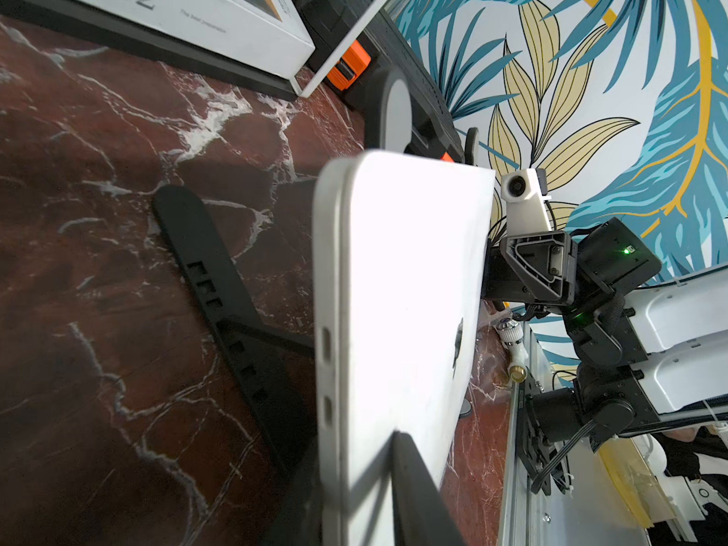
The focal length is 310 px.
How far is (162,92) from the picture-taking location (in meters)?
0.20

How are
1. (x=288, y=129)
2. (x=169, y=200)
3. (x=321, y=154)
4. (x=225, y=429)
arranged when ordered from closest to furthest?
1. (x=225, y=429)
2. (x=169, y=200)
3. (x=288, y=129)
4. (x=321, y=154)

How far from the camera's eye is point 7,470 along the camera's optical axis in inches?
3.82

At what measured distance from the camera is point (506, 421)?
0.41m

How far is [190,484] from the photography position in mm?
132

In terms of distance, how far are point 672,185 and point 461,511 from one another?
66.4 centimetres

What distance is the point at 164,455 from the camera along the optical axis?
129 mm

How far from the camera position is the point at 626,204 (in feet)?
2.00

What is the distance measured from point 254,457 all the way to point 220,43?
277 millimetres

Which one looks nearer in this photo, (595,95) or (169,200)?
(169,200)

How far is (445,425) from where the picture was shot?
207 mm

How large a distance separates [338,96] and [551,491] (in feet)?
1.90

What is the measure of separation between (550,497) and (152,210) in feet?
1.78

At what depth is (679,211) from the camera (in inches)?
22.67

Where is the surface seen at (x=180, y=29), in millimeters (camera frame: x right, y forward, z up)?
(-130, 213, 161)

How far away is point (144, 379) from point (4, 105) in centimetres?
13.2

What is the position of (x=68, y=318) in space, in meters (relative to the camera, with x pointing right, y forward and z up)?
(-0.121, 0.123, -0.017)

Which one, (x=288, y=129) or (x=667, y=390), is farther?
(x=667, y=390)

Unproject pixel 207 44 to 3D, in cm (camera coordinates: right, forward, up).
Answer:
(-12.1, 23.4, 16.5)

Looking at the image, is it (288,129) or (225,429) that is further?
(288,129)

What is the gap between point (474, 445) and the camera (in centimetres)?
32.6

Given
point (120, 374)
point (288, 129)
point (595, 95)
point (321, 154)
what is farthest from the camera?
point (595, 95)

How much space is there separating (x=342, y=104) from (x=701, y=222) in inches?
26.28
